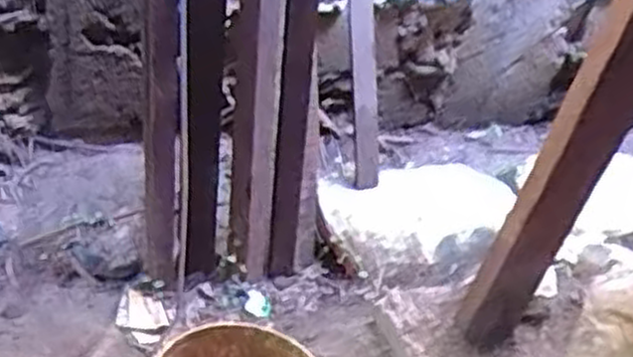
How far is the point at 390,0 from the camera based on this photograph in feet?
6.379

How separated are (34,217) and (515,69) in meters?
1.311

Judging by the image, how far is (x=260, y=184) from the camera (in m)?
1.547

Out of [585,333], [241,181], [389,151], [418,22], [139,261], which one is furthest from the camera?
[389,151]

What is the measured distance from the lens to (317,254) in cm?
181.3

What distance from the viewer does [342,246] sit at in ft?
5.569

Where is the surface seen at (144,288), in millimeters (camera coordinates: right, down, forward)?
(-364, 235, 1643)

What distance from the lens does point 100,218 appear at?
182.2 centimetres

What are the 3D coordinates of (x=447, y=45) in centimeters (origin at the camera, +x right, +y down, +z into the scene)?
(32.3, -33.4, 207.5)

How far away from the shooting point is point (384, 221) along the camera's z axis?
1.766 m

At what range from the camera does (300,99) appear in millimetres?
1554

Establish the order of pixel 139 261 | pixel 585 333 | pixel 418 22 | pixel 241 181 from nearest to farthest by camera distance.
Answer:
1. pixel 585 333
2. pixel 241 181
3. pixel 139 261
4. pixel 418 22

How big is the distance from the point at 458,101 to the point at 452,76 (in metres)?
0.095

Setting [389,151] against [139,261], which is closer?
[139,261]

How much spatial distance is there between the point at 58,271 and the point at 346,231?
638mm

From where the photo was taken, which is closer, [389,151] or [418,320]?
[418,320]

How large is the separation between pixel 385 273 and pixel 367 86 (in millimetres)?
423

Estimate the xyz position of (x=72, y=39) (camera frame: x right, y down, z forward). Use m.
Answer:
(-0.567, -0.325, 1.788)

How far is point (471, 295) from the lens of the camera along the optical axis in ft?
4.735

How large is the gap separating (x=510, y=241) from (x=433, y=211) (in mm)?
450

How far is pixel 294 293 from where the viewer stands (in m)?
1.691

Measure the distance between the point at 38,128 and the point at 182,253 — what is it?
560mm

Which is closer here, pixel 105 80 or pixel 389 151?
pixel 105 80
